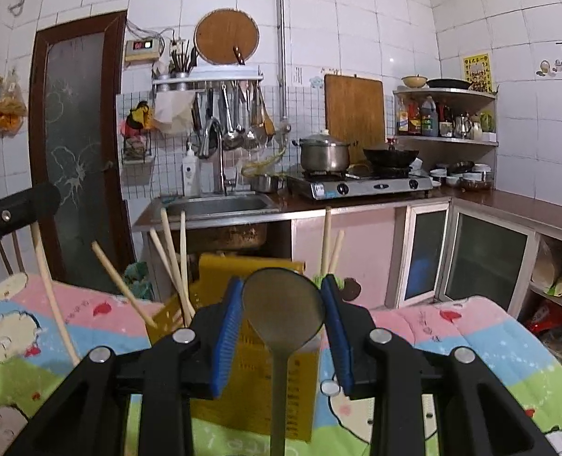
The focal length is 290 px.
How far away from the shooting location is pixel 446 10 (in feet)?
4.888

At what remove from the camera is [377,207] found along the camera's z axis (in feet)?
3.987

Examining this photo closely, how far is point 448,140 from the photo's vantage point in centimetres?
150.4

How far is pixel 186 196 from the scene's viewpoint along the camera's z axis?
4.785ft

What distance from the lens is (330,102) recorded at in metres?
1.598

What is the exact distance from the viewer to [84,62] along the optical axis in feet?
3.793

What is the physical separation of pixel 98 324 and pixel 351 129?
1.678 meters

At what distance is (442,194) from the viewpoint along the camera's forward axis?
4.648ft

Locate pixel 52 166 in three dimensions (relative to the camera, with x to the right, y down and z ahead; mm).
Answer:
(-1362, -336, 1275)

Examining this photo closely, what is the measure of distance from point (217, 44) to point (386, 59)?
115.4 cm

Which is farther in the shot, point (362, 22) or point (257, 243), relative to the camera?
point (362, 22)

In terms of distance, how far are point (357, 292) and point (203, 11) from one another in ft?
5.821

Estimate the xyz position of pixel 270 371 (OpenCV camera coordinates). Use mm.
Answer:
(-9, 115, 209)

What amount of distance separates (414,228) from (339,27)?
1.335 meters

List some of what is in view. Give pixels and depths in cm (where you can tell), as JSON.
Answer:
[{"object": "dark door", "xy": [77, 144], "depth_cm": 129.7}, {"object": "yellow perforated utensil holder", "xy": [254, 386], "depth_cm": 21.7}, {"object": "cartoon-print cloth", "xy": [500, 375]}, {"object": "grey-green spoon", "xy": [282, 312], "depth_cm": 11.3}]

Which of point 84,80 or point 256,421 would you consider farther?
point 84,80

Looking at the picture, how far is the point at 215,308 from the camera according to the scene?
0.318 ft

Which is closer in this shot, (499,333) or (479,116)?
(499,333)
